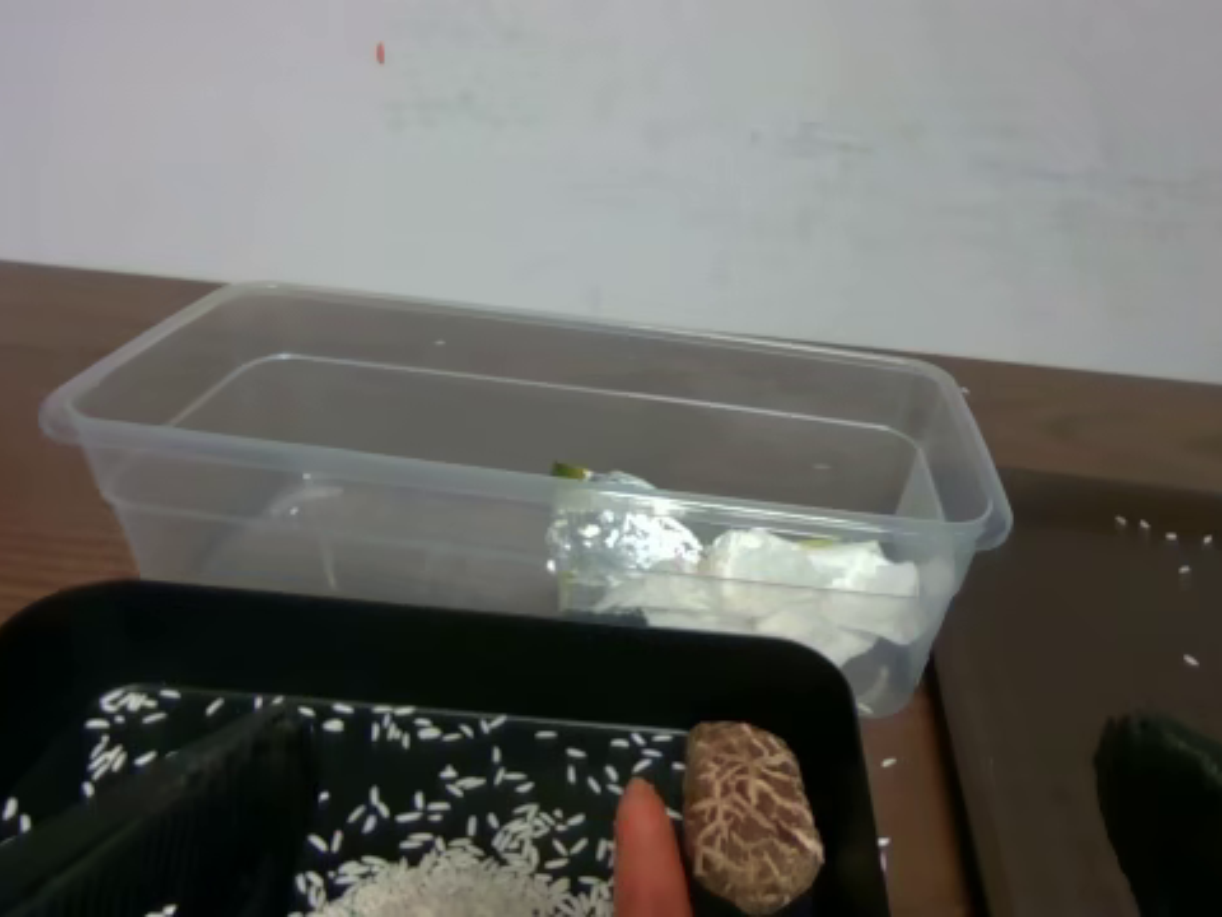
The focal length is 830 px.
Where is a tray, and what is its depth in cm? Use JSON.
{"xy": [543, 686], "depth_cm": 29.1}
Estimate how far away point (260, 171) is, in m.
0.562
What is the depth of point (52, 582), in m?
0.333
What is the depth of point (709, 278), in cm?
60.1
